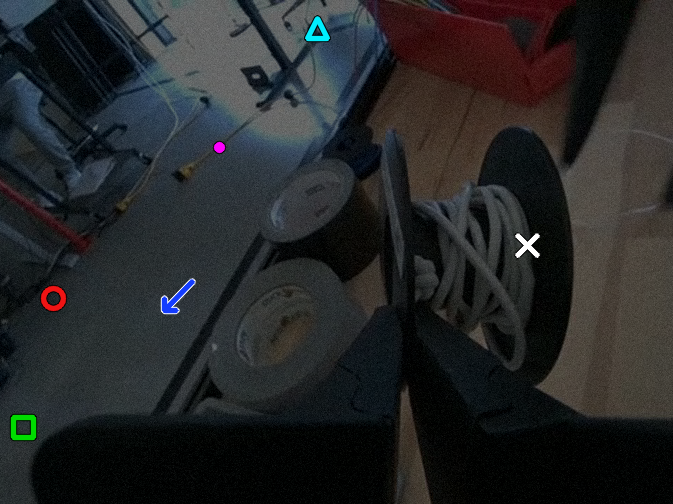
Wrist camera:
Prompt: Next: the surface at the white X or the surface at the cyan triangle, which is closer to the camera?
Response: the surface at the white X

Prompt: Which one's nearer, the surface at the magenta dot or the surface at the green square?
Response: the surface at the green square

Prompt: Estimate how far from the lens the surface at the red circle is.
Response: 9.1 ft

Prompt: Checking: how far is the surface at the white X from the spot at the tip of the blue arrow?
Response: 7.3 ft

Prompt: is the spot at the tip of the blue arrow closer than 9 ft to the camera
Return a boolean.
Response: true

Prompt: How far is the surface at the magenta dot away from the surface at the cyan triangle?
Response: 4.0 ft

